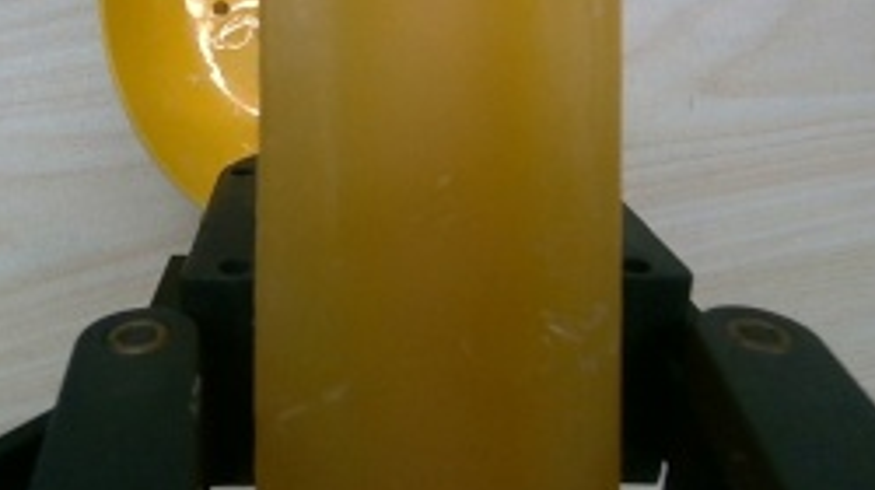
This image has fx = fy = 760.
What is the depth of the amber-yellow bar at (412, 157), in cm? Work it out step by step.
Physical size ≈ 3.2 cm
Edges: (264, 157), (617, 157)
Size in the image = 617 − 264 = 353 px
Distance from the camera = focal length × physical size ÷ size in the image = 760 × 3.2 ÷ 353 = 6.9 cm
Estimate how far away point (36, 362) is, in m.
0.206
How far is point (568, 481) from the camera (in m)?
0.067
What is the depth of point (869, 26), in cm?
22.3
